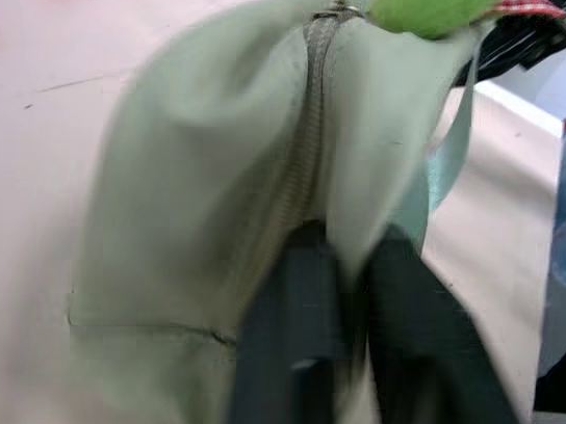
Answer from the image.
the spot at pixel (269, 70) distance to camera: 0.090 m.
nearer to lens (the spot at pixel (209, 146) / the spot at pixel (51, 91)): The spot at pixel (209, 146).
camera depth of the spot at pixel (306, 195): 0.094 m.
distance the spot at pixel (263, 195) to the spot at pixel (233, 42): 0.036 m.
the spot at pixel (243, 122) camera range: 0.087 m.
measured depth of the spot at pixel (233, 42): 0.096 m.
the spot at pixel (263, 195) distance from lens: 0.098 m.
